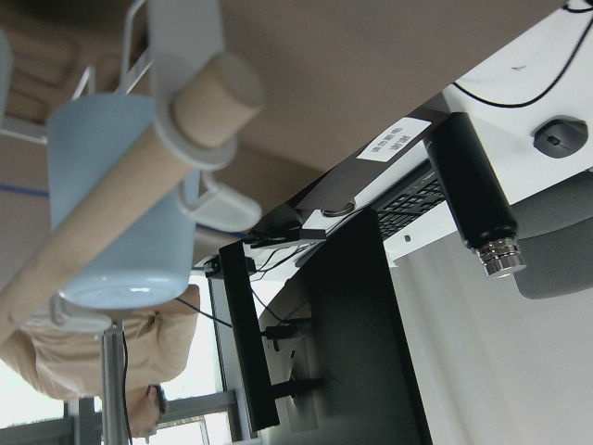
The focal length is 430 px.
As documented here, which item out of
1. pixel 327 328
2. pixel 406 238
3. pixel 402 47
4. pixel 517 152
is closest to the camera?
pixel 402 47

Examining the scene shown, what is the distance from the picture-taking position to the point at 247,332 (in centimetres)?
64.3

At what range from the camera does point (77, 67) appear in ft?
0.90

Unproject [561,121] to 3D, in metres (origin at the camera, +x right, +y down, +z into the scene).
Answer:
(0.414, -0.156, 0.671)

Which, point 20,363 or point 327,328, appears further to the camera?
point 20,363

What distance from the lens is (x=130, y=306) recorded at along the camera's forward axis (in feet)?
0.68

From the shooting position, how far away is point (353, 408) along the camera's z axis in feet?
1.61

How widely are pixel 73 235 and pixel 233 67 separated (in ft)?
0.22

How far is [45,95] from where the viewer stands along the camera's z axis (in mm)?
288

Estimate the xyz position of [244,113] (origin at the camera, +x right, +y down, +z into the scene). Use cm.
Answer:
(-1.1, -2.1, 8.4)

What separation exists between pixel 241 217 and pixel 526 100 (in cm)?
59.4

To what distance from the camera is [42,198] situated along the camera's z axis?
15.53 inches

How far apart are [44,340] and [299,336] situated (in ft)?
3.22

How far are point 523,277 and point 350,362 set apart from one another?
145.7 centimetres

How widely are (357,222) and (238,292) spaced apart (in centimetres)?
24.9

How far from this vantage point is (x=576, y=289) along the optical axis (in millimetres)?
1628

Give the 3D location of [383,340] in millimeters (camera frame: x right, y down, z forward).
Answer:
(89, 125, 447)

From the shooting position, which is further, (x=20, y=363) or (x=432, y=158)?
(x=20, y=363)

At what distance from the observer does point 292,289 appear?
2.239 feet

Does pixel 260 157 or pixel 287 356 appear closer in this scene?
pixel 260 157

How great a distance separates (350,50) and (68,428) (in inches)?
83.22

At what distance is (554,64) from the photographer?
1.797ft

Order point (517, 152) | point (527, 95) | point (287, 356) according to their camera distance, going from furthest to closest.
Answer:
1. point (517, 152)
2. point (287, 356)
3. point (527, 95)
